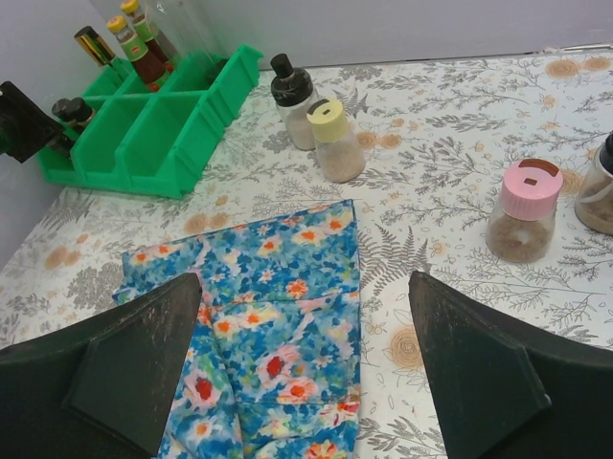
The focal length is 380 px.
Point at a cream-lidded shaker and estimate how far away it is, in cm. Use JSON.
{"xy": [341, 160], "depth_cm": 50.3}
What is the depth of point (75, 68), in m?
0.79
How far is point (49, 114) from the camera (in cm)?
75.7
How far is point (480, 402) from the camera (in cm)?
8.9
